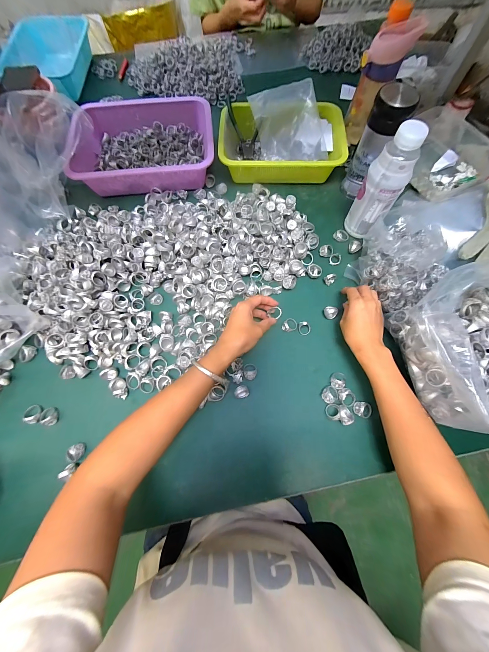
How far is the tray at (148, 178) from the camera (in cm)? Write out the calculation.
Endpoints: (66, 167), (214, 156)
Physical size ≈ 33.3 cm
Apparent size = √((214 - 66)² + (167 - 156)²) = 148 px
Focal length ≈ 250 px
Depth = focal length · physical size / apparent size = 250 · 33.3 / 148 = 56.2 cm
